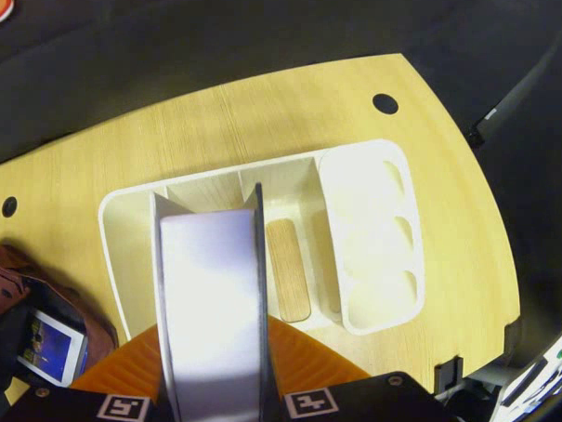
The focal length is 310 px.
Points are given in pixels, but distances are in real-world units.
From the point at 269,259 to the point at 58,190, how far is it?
17.94 inches

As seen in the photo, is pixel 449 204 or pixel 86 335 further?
pixel 449 204

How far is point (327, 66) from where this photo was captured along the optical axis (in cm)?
57.5

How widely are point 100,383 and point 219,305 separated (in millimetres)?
56

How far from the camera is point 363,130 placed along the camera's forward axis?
0.535m

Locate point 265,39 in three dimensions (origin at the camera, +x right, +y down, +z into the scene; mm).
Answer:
(-8, -299, 392)

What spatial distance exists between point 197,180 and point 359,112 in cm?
39.2

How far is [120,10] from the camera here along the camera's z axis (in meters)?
0.220

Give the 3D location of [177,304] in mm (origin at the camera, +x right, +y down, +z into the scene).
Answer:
(-35, 39, 97)

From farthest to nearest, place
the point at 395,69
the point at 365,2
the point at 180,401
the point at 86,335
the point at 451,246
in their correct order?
the point at 395,69 > the point at 451,246 > the point at 86,335 > the point at 365,2 > the point at 180,401

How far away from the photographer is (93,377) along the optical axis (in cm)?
7.5

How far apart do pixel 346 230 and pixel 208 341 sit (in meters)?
0.232

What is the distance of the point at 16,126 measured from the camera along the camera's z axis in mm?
358

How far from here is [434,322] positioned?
441mm

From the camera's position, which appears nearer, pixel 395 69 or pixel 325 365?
pixel 325 365

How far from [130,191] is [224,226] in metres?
0.235

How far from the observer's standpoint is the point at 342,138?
52.9 centimetres

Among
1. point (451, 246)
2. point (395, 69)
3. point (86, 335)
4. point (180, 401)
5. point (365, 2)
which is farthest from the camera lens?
point (395, 69)

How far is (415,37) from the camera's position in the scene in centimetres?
45.3

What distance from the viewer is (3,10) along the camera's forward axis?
124mm

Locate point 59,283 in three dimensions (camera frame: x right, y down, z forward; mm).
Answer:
(-407, 170, 434)

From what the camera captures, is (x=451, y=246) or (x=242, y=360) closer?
(x=242, y=360)

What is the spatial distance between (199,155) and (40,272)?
410 millimetres
